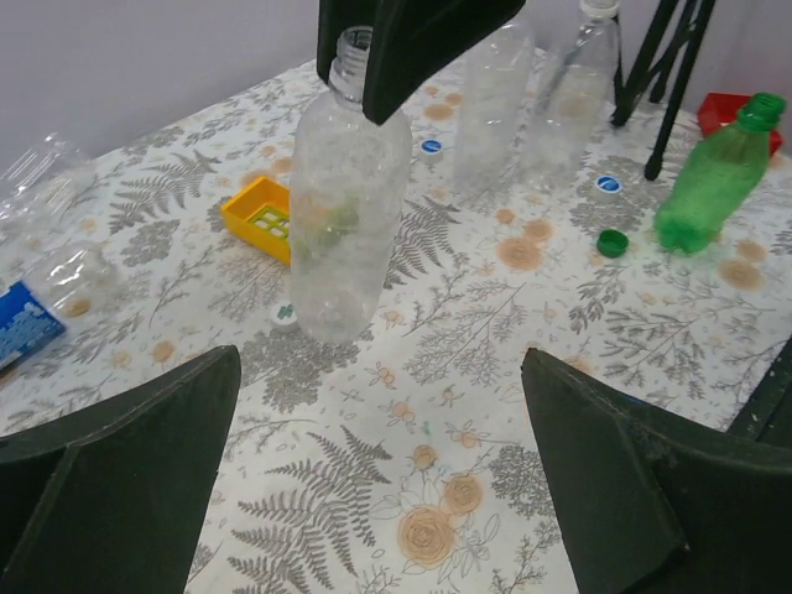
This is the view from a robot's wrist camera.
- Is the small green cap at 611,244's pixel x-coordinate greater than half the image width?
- yes
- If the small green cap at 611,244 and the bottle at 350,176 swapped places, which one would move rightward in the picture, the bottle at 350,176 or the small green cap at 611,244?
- the bottle
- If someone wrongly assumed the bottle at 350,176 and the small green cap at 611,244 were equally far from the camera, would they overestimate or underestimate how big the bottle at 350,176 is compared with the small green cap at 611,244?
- overestimate
